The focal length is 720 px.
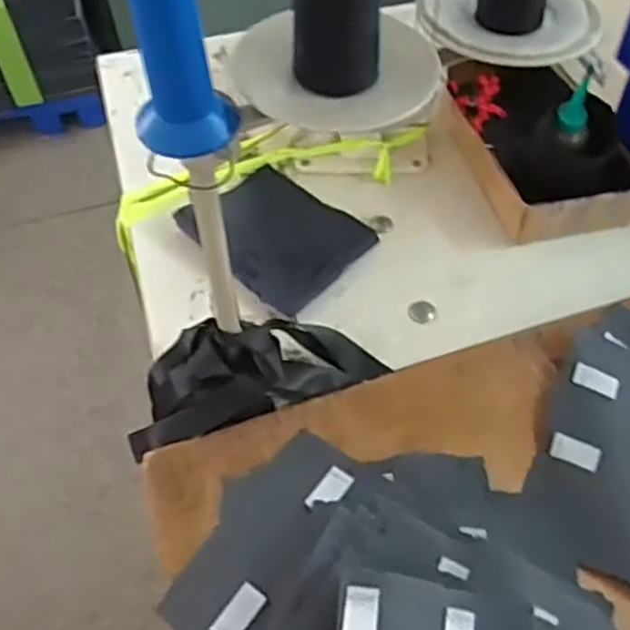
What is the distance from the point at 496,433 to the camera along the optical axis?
591 mm

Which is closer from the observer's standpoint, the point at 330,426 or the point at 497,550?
the point at 497,550

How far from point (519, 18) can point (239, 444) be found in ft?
1.30

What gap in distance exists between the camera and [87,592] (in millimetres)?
1310

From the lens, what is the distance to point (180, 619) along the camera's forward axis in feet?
1.78

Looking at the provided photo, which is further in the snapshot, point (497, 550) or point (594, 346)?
point (594, 346)

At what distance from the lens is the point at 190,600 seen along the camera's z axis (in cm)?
54.7

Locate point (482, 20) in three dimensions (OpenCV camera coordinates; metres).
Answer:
(0.115, -0.203, 0.465)

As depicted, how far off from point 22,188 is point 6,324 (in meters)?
0.42

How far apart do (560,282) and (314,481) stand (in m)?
0.31

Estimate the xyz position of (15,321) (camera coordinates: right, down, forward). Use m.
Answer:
(-0.684, 0.007, 1.756)

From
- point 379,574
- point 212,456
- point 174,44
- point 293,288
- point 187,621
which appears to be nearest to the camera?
point 174,44

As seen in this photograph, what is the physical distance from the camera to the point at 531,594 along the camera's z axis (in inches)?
20.17

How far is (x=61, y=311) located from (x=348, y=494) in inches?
51.91

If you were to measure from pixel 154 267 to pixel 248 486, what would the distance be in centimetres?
24.9

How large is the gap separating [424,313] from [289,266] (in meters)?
0.14

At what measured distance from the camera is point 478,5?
467mm

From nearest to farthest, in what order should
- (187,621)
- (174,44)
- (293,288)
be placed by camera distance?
(174,44)
(187,621)
(293,288)

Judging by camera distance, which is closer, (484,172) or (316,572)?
(316,572)

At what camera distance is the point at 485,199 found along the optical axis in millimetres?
747

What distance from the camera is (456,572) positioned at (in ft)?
1.66

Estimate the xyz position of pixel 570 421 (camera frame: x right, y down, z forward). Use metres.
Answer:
(0.213, 0.088, 0.592)

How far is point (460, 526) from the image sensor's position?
21.51 inches
